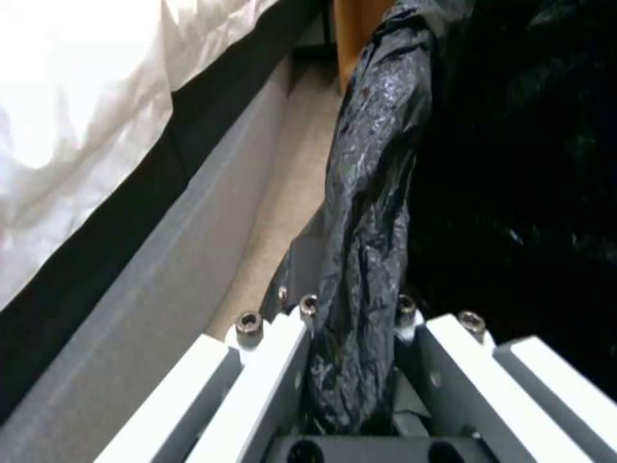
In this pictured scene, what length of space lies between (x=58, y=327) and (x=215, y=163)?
1.080ft

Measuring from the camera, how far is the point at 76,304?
1.257 ft

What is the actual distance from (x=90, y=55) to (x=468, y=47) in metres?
0.338

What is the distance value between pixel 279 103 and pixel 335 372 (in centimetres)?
95.7

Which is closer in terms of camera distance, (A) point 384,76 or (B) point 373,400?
(B) point 373,400

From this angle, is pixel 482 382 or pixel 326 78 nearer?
pixel 482 382

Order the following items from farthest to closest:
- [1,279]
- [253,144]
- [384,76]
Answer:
1. [253,144]
2. [1,279]
3. [384,76]

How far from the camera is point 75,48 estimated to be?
0.294 metres

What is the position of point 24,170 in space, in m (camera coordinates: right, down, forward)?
(-0.252, -0.041, 0.274)

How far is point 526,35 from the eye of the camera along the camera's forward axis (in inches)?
6.02

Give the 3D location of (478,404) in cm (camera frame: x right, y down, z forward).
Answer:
(3.7, 2.8, 6.8)

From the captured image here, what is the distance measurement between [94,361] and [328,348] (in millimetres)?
410

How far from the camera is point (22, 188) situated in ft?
0.909

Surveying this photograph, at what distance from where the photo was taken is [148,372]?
468 mm

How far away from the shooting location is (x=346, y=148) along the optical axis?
0.355 feet

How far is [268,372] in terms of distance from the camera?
7.6cm

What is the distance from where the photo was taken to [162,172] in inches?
19.50

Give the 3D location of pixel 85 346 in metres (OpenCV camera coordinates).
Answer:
(-0.274, 0.106, 0.382)

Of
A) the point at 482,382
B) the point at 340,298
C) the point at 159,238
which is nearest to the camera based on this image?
the point at 482,382

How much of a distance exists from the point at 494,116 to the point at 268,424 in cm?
17.7

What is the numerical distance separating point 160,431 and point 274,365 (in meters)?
0.027

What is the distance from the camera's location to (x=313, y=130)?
1021 millimetres

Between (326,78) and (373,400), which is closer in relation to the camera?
(373,400)
